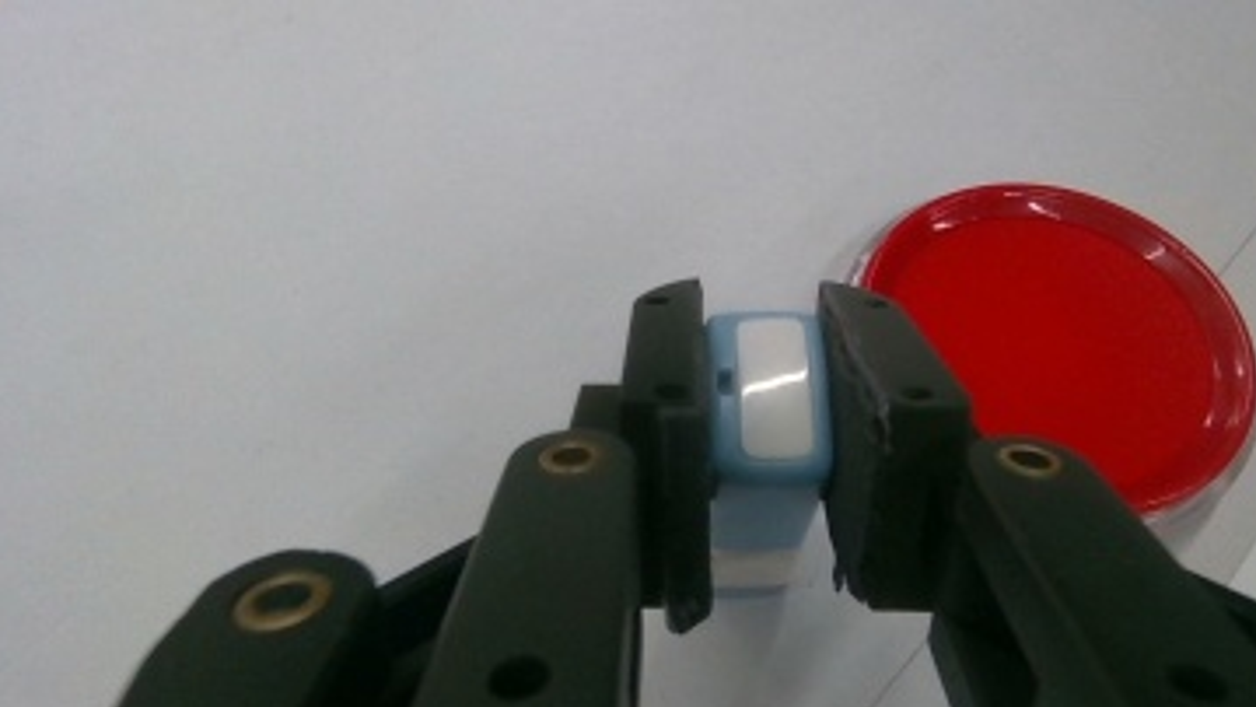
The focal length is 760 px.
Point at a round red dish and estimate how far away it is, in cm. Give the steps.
Position in the image: (1075, 313)
Edge pixels: (888, 235), (1252, 422)
Apparent size = √((1252 − 888)² + (422 − 235)²) = 409 px
Physical size ≈ 7.4 cm
Distance from the camera = focal length × physical size ÷ apparent size = 760 × 7.4 ÷ 409 = 13.8 cm
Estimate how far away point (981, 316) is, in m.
0.147
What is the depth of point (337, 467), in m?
0.146
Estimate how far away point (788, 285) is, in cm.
16.6
